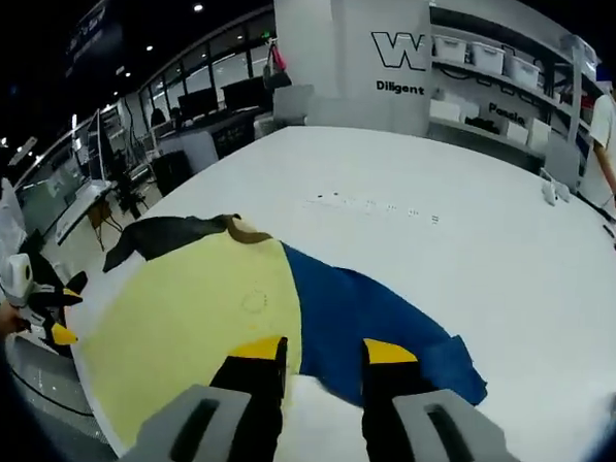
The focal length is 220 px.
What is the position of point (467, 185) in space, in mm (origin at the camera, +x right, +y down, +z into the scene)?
(333, -101, 360)

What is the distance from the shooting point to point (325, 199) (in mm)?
377

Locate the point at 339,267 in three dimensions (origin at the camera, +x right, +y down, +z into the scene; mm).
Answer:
(38, 43, 252)

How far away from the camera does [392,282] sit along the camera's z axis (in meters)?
0.24

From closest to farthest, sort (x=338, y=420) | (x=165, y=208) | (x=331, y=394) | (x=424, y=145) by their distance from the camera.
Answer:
(x=338, y=420)
(x=331, y=394)
(x=165, y=208)
(x=424, y=145)

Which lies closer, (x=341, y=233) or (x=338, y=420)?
(x=338, y=420)

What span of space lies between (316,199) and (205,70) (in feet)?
13.96

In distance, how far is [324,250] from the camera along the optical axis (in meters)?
0.29

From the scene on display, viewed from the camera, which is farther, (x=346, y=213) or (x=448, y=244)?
(x=346, y=213)

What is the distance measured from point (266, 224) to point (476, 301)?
323mm

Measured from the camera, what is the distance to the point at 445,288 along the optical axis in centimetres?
21.5

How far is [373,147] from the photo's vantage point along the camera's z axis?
0.53m

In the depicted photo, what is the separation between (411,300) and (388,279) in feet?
0.12

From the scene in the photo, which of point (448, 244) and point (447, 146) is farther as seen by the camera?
point (447, 146)

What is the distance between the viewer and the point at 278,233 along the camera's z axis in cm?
32.6

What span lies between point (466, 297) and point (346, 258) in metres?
0.16

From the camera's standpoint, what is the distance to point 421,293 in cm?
21.7

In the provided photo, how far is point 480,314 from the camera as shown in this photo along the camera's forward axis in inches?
6.99

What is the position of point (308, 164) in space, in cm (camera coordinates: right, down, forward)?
(-0.1, -15.6, 49.4)

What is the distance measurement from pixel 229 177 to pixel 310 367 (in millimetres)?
472

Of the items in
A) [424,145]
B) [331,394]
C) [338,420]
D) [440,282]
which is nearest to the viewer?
[338,420]

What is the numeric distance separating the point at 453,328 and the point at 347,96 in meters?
1.10

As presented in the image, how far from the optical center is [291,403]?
0.495ft
